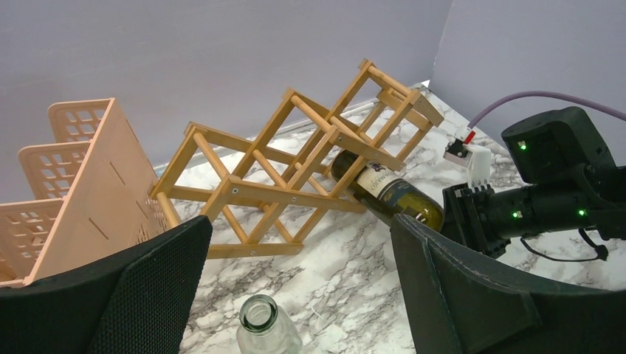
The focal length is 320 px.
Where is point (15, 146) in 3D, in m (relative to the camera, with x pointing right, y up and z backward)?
(-0.512, 0.059, -0.540)

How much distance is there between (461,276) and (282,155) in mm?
478

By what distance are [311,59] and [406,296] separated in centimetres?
65.2

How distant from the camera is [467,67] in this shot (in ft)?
2.667

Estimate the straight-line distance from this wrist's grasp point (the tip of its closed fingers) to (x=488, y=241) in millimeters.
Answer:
315

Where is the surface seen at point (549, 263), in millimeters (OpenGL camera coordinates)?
(408, -145, -552)

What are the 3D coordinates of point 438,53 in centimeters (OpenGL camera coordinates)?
(33.8, 35.3, -88.0)

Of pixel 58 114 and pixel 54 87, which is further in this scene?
pixel 54 87

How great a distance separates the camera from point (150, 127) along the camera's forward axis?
63.0 cm

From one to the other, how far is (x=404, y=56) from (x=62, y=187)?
0.775 metres

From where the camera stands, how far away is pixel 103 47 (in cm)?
50.1

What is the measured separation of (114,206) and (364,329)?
38.0 cm

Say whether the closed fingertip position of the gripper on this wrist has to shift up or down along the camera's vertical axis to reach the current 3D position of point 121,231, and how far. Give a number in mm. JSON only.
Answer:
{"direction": "down", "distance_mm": 43}

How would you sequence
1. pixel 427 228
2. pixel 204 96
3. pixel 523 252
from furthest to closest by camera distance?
pixel 204 96 → pixel 523 252 → pixel 427 228

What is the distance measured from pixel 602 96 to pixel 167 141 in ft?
2.776

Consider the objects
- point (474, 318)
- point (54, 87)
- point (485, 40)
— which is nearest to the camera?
point (474, 318)

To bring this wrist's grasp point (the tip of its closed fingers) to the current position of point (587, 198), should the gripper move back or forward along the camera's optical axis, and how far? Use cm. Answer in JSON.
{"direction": "forward", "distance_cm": 15.4}

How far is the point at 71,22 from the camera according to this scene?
46.2 centimetres

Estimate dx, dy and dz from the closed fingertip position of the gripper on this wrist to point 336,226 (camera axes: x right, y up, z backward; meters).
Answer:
(0.045, -0.067, -0.450)

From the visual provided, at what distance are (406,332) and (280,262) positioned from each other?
226mm

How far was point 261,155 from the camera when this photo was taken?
471 millimetres

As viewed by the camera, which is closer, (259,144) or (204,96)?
(259,144)

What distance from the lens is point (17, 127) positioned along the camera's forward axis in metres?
0.522

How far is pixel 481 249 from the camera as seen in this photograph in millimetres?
379

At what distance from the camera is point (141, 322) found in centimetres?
8.8

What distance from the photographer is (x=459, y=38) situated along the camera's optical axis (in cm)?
80.6

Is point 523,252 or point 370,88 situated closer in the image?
point 523,252
